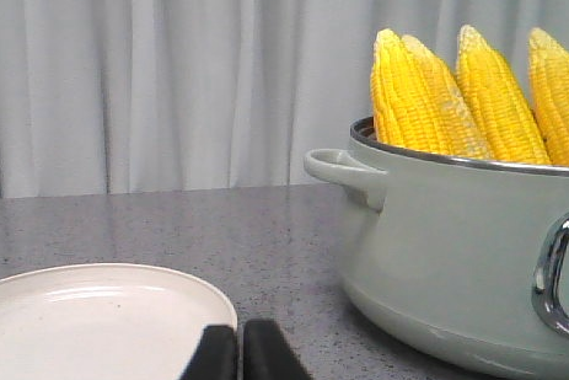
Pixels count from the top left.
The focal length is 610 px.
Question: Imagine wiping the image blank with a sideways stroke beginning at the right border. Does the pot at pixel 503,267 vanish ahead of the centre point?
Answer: yes

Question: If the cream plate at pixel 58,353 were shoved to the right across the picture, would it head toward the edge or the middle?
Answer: the middle

